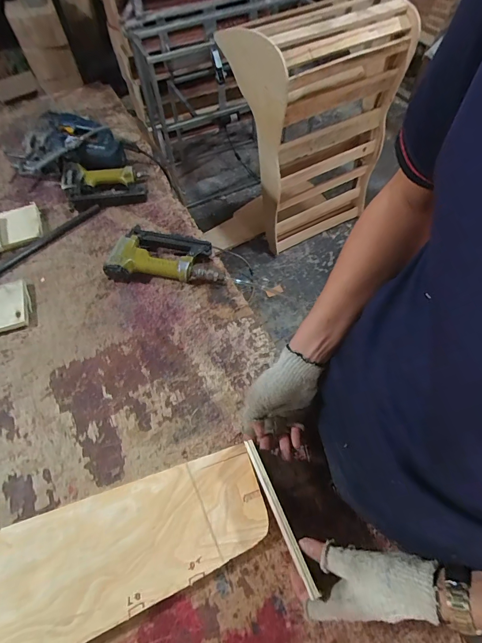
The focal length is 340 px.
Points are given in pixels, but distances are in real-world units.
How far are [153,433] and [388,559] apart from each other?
35.9 cm

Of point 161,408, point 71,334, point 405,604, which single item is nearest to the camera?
point 405,604

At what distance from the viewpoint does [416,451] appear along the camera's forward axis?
0.275 m

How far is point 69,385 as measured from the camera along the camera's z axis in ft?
1.941

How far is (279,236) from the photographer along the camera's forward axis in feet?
5.093

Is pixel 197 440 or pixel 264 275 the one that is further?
pixel 264 275

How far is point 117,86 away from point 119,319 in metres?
2.433

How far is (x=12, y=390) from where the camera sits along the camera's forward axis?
590mm

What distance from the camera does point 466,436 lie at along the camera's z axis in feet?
0.752

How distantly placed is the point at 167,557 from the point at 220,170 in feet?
5.922

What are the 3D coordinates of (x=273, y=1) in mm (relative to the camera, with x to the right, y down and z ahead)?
(126, -1243, 1337)

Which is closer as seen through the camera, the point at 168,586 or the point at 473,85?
the point at 473,85

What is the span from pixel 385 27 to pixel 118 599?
1485 millimetres

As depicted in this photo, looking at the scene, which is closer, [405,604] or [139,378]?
[405,604]

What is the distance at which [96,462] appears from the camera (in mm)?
534

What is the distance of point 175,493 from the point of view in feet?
1.627

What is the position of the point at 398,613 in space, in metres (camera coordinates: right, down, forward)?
(0.157, 0.291, 0.343)

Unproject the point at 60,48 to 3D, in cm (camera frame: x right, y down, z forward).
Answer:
(-109.9, -165.7, 208.9)

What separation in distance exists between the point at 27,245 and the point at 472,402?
0.817 m

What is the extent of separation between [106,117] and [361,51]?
0.790 meters

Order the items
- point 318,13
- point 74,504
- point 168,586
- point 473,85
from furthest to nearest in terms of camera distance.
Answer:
point 318,13
point 74,504
point 168,586
point 473,85

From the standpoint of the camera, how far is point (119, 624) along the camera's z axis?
427 millimetres

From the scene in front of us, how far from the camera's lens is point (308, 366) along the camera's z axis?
0.446 m
